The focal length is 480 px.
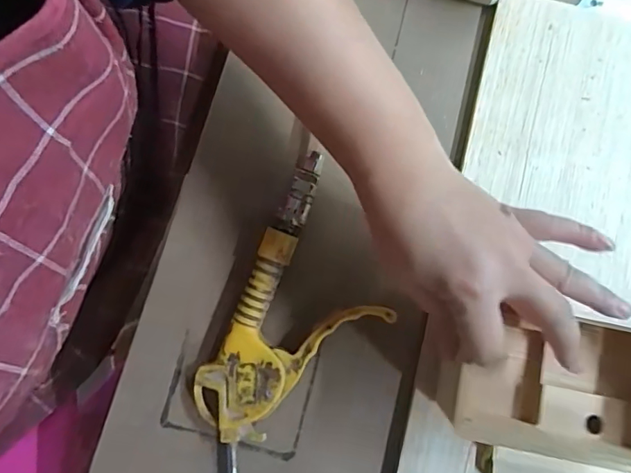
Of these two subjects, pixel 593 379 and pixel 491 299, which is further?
pixel 593 379

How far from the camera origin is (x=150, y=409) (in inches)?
12.68

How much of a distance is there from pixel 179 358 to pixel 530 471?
0.729ft

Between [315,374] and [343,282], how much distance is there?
2.36 inches

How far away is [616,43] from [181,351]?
0.357 metres

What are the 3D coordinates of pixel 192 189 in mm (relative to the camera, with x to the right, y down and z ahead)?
(-83, -34, 337)

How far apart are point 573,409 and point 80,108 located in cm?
29.3

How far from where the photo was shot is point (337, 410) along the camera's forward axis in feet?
1.037

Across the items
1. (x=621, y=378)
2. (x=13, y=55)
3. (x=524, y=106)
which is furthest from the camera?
(x=524, y=106)

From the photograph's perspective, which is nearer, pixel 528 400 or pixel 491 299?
pixel 491 299

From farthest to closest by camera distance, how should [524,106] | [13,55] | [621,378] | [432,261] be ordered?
1. [524,106]
2. [621,378]
3. [432,261]
4. [13,55]

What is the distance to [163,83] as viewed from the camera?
36.8 centimetres

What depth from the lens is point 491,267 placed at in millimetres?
228

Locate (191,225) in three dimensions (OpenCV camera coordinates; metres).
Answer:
(-0.083, -0.009, 0.338)

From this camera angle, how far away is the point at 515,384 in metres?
0.292

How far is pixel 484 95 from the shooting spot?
12.57 inches

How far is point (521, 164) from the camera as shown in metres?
0.314

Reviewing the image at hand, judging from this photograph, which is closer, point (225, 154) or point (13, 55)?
point (13, 55)

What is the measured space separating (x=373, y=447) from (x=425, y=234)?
0.504ft

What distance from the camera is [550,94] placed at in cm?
31.7

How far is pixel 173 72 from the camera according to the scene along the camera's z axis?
0.370 m

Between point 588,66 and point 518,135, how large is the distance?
0.234 feet

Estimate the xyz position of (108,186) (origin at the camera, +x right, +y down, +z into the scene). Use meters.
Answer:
(-0.096, -0.025, 0.234)
